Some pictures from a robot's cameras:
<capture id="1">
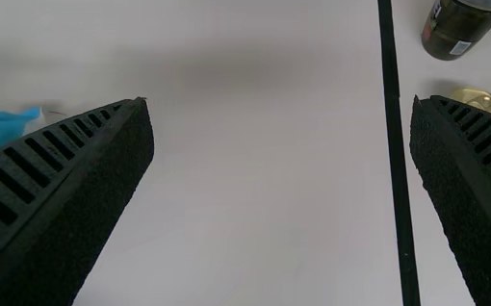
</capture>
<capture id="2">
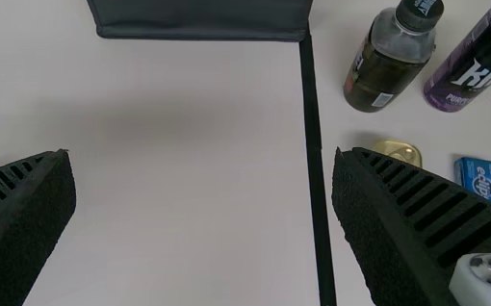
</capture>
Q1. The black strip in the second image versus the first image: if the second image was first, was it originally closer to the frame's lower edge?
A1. Yes.

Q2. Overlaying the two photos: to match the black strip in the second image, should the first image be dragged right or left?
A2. Left.

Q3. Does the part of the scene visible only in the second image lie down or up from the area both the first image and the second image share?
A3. Up.

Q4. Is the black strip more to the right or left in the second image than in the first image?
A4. Left.

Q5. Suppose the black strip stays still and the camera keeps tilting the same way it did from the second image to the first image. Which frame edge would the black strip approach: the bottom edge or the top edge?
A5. The top edge.

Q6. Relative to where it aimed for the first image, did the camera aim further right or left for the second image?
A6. Right.

